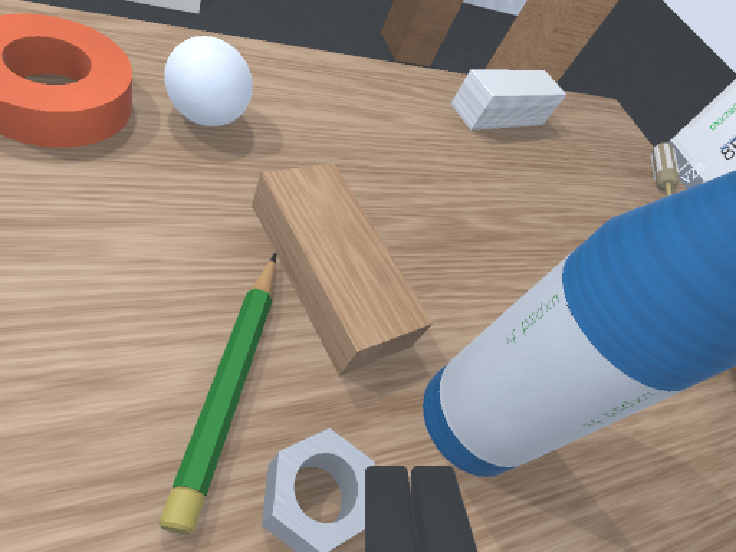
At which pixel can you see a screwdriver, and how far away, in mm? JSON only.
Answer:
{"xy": [664, 167], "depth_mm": 381}

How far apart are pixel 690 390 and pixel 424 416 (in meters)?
0.17

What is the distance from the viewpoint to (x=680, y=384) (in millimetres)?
126

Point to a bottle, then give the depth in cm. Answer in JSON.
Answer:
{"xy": [597, 335], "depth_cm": 12.7}

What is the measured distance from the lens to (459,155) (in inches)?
12.37

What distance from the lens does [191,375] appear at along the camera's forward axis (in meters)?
0.18

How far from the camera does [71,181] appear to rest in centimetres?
20.4

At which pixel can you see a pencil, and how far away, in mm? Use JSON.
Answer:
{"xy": [219, 410], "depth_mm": 164}

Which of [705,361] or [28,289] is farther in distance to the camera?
[28,289]

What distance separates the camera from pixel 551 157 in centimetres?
35.4

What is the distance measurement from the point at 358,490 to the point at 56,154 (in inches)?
7.12

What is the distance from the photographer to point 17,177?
0.644ft

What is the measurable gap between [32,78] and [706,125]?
59.7 centimetres

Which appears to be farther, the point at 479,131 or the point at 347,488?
the point at 479,131

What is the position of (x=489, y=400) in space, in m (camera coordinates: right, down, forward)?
(0.040, 0.041, 0.165)

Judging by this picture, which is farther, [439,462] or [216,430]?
[439,462]

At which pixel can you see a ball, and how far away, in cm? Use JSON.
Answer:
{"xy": [207, 81], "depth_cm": 22.0}

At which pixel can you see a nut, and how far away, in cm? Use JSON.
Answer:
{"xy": [283, 503], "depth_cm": 14.8}

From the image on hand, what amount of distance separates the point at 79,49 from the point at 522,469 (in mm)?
262

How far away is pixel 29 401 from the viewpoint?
15.5 centimetres

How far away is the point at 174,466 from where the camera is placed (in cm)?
15.9

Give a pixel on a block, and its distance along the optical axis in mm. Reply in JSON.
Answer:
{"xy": [338, 266], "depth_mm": 201}

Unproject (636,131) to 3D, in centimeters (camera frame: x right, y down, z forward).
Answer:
(23.1, -12.5, 43.1)
